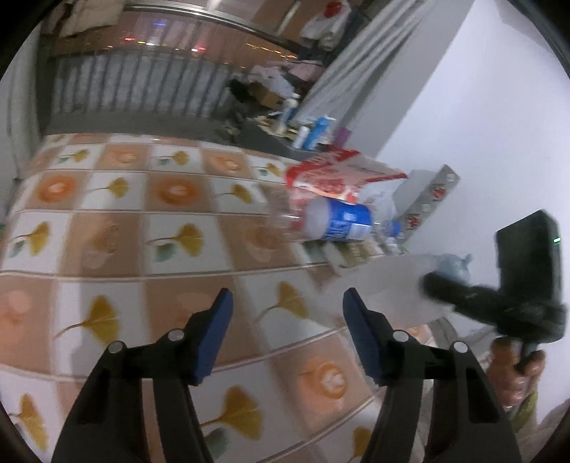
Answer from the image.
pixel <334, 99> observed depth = 119.6 cm
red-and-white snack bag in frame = yes
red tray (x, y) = not in frame
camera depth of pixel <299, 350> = 20.5 cm
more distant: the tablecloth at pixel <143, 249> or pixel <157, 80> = pixel <157, 80>
